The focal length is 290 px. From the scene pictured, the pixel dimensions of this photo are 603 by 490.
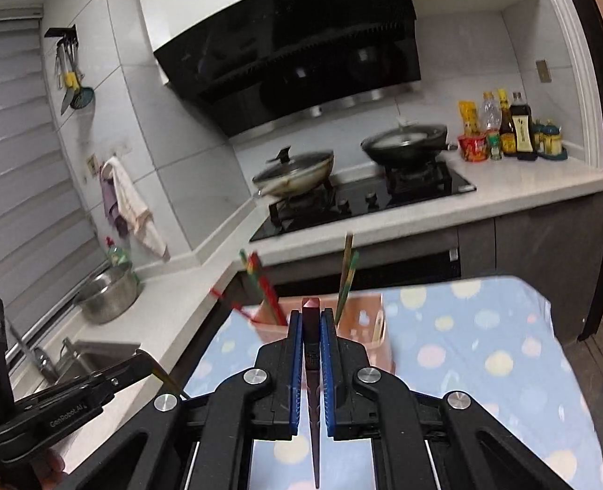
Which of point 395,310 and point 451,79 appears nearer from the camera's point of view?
point 395,310

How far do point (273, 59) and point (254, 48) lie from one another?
8.3cm

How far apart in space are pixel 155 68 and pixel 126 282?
0.785 m

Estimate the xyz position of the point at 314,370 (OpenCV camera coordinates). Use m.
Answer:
(0.005, 0.054, 0.117)

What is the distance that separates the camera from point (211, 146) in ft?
3.793

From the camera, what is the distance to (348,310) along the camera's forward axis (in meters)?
0.399

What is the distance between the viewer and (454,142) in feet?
3.632

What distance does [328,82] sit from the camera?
3.333 ft

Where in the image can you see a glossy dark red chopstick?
[313,421]

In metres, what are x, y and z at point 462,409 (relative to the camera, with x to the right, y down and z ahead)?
(0.041, 0.042, 0.057)

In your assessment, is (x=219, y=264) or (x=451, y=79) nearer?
(x=219, y=264)

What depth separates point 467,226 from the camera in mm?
704

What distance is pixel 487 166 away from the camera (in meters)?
0.891

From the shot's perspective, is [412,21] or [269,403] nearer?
[269,403]

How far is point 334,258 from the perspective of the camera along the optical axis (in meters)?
0.830

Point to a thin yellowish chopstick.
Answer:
(168, 381)

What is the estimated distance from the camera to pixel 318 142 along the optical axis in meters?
1.251

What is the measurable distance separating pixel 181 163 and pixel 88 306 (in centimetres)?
59.4

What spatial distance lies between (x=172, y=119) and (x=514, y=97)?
1.266 metres
